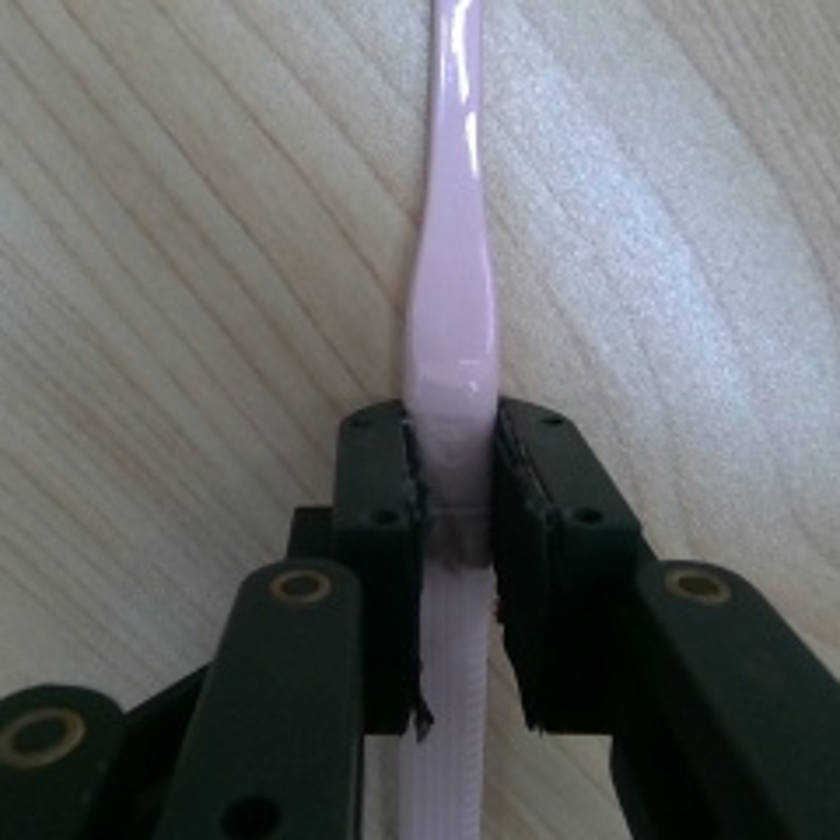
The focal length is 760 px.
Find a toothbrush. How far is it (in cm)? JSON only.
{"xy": [449, 225], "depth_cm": 10.2}
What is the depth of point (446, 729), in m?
0.10
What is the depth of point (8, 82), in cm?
10.0
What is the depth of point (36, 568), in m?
0.12
